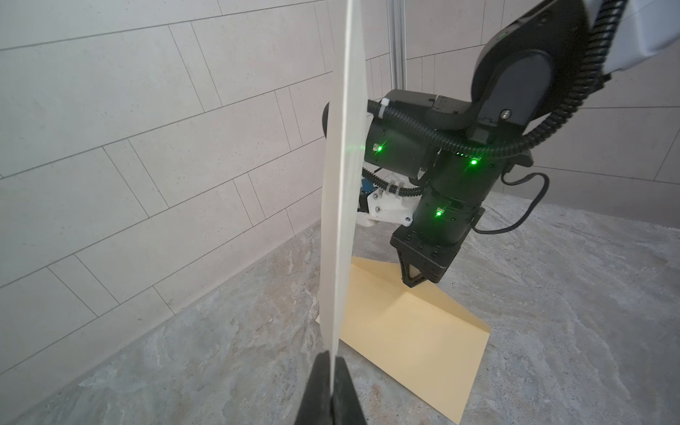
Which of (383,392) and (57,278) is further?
(57,278)

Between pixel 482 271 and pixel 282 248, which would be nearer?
pixel 482 271

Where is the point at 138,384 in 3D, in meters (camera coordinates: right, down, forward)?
(-0.342, 0.272, 0.381)

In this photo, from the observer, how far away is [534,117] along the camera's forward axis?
18.6 centimetres

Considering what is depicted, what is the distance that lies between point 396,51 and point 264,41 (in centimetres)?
39.2

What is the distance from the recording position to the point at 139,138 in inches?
16.53

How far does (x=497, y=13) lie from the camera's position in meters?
0.562

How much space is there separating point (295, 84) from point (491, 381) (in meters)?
0.628

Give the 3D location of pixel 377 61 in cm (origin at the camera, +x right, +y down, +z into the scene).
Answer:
(10.1, -39.5, 71.6)

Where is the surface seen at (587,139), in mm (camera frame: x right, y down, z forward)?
(504, -139, 540)

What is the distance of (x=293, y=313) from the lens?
0.447 m

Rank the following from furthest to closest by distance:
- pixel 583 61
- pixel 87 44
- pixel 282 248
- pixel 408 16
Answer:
pixel 408 16 > pixel 282 248 > pixel 87 44 > pixel 583 61

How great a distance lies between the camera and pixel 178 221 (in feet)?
1.608

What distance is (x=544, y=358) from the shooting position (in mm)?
322

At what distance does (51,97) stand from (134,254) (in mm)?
261

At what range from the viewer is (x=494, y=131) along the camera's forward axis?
0.194m

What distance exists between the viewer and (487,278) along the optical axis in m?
0.437

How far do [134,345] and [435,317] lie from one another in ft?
1.860

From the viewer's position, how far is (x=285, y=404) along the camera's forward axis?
322mm

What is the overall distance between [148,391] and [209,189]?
0.354 meters

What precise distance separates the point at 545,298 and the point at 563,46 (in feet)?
1.191

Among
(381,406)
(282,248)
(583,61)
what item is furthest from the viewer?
(282,248)

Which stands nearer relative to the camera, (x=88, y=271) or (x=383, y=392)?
(x=383, y=392)
